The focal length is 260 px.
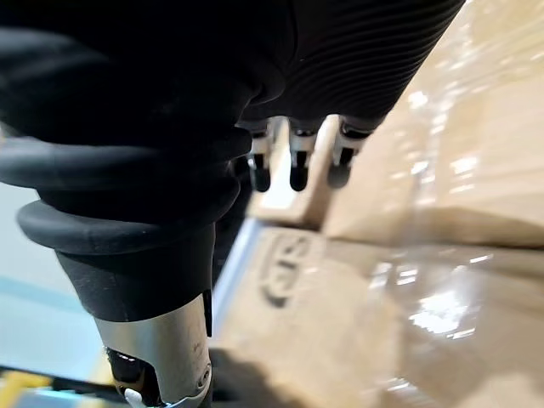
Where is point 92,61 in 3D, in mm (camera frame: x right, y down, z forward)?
(-26, -23, 38)

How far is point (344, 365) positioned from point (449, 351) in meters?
0.050

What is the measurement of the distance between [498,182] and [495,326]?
0.063 m

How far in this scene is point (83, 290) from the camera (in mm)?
67

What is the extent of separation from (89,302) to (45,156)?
0.042m

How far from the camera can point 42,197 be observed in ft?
0.178

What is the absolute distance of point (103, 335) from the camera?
76 millimetres

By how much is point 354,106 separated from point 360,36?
1.16 inches

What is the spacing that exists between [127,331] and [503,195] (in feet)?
0.509

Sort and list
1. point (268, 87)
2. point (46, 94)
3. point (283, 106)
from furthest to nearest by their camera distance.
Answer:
point (283, 106), point (268, 87), point (46, 94)

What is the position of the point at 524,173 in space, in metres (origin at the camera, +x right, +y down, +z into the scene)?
(0.112, -0.017, 0.111)

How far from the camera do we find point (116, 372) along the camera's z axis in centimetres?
8.0

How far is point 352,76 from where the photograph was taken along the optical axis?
76 millimetres

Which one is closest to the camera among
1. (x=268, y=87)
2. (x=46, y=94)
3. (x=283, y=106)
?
(x=46, y=94)

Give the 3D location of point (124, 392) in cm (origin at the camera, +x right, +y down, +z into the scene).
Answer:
(-4.6, 5.9, 8.5)

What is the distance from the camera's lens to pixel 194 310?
81mm

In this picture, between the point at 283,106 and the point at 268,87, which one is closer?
the point at 268,87

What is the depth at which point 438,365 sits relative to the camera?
10.4cm

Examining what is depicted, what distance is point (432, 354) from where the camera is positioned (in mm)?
108

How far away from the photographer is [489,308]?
0.334ft

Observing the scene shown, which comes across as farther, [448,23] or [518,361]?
[518,361]

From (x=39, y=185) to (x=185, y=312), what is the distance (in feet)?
0.162
